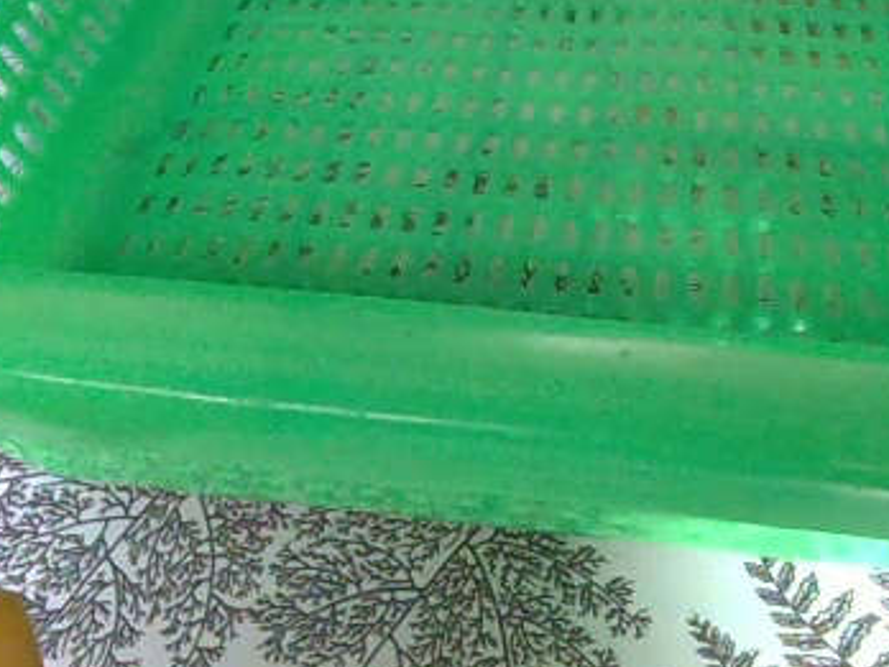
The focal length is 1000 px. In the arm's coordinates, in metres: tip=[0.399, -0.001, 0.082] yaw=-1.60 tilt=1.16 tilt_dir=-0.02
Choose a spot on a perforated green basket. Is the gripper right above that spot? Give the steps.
Perforated green basket: at (540, 410)
Spot straight below the gripper: (533, 635)
Gap right in the image ≈ 0.002 m
Gap up in the image ≈ 0.006 m
Image right, in the arm's axes = (cos(yaw), sin(yaw)) = (cos(-1.60), sin(-1.60)) = (-0.029, -1.000)
Image up, in the arm's axes = (-sin(yaw), cos(yaw)) = (1.000, -0.029)
Move = gap right · image right + gap up · image up = 0.002 · (-0.029, -1.000) + 0.006 · (1.000, -0.029) = (0.006, -0.002) m
Target = tip + move = (0.399, -0.001) + (0.006, -0.002) = (0.405, -0.003) m
Distance to move = √(0.006² + (-0.002)²) = 0.006 m
Lined up (within 0.02 m)? 0.006 < 0.02, so yes
